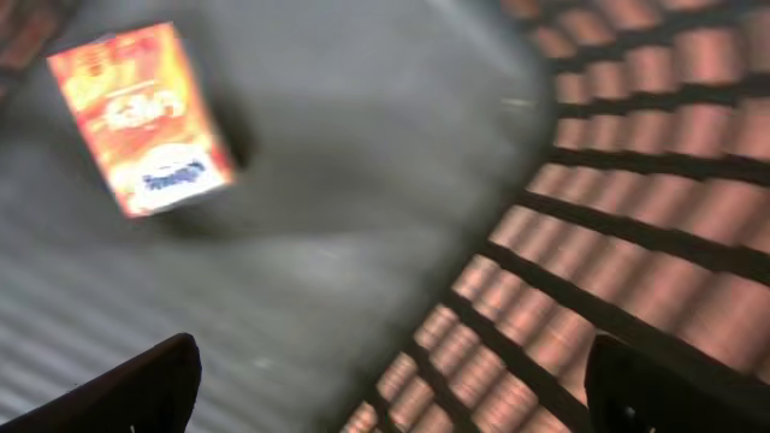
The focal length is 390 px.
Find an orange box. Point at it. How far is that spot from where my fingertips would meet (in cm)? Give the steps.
Where the fingertips would meet: at (382, 356), depth ≈ 9.5 cm
Orange box: at (142, 114), depth ≈ 16.9 cm
Forward = object depth − fingertip depth = 16.9 − 9.5 = 7.4 cm
Right of the fingertips ≈ -10.5 cm
Down from the fingertips ≈ -7.9 cm
Distance = √(forward² + right² + down²) = √(7.4² + (-10.5)² + (-7.9)²) = 15.1 cm
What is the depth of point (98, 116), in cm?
16.6
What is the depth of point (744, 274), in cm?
12.5
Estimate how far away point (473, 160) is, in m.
0.230
